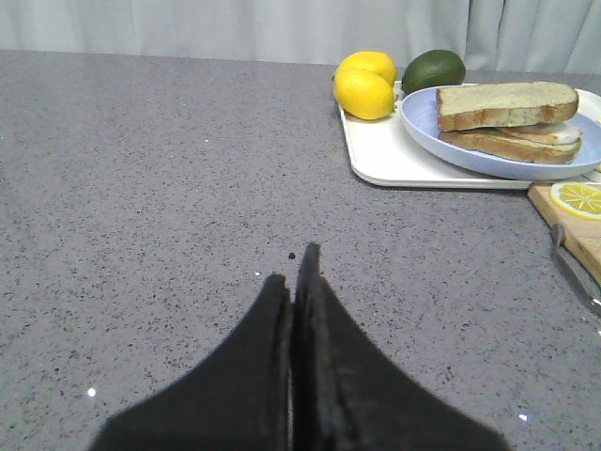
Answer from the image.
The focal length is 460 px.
* **nearer the camera, the surface at column 362, row 391 or the surface at column 393, row 137:** The surface at column 362, row 391.
* **the surface at column 152, row 165 distance from viewpoint:** 19 in.
* **farther object (the surface at column 284, row 327 | the surface at column 569, row 108):** The surface at column 569, row 108.
* **the surface at column 367, row 221 camera depth:** 16 in.
* **the surface at column 454, row 365 observed depth:** 12 in.
* **dist the surface at column 362, row 391 to the surface at column 393, row 137:** 20 in.
* **d(the surface at column 284, row 327, the surface at column 367, row 221):** 13 in.
* **the surface at column 569, row 108 → the surface at column 152, row 165 length:** 17 in.
